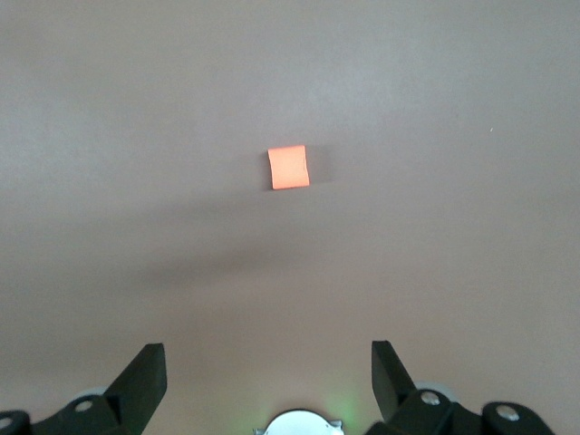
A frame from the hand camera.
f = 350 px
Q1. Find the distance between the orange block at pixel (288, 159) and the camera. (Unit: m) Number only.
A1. 0.571

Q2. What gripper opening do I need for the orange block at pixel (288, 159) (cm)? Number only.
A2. 5.6

